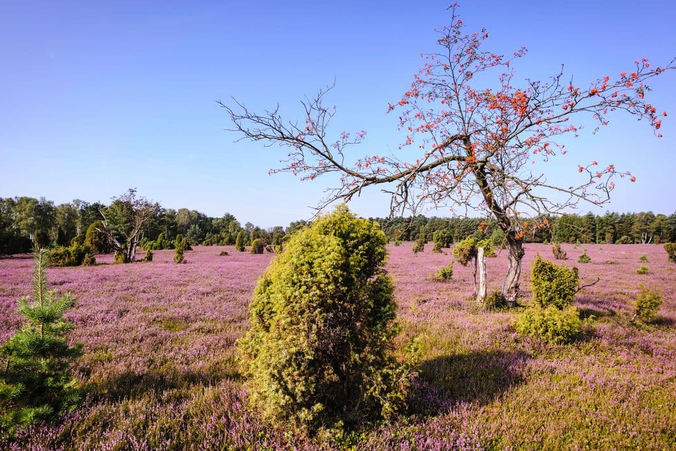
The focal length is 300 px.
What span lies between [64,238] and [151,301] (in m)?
58.1

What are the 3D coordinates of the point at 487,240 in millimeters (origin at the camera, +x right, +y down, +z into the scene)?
(6672, 730, 13573)

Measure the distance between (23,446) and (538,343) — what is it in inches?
363

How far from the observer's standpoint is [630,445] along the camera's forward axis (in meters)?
3.74

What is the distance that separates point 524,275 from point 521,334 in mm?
17845

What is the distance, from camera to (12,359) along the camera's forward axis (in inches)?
128

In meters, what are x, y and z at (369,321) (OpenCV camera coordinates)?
(0.39, 1.22, 3.71)

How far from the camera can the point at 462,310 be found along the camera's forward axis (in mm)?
10564

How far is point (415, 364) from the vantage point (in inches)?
155

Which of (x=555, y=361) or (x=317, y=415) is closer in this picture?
(x=317, y=415)

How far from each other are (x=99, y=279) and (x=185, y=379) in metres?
15.8

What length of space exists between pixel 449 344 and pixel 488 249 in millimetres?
6465

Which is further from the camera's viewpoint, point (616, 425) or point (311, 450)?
point (616, 425)

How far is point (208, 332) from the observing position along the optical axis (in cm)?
796

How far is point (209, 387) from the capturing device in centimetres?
452

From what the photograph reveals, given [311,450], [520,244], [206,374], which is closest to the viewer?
[311,450]

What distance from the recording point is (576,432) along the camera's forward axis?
387cm

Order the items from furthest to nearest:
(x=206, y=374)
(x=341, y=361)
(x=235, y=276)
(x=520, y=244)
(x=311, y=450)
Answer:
(x=235, y=276) > (x=520, y=244) > (x=206, y=374) > (x=341, y=361) > (x=311, y=450)

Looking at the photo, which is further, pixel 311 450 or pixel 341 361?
pixel 341 361

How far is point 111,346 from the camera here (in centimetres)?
652

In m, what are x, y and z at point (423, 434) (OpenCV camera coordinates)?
(1.03, 2.55, 3.58)

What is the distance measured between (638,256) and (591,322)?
1688 inches

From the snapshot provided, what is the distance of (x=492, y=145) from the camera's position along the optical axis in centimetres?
753
